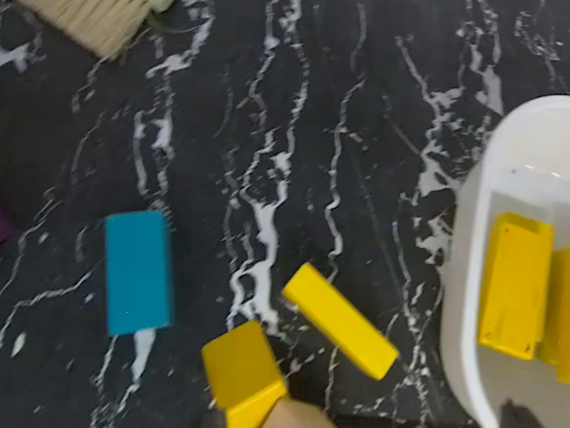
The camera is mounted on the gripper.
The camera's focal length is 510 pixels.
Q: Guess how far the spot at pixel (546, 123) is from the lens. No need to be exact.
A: about 24cm
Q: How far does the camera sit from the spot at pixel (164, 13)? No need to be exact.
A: about 30cm
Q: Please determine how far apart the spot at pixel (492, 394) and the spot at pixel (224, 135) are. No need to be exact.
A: about 19cm
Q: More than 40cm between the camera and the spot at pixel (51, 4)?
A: nope
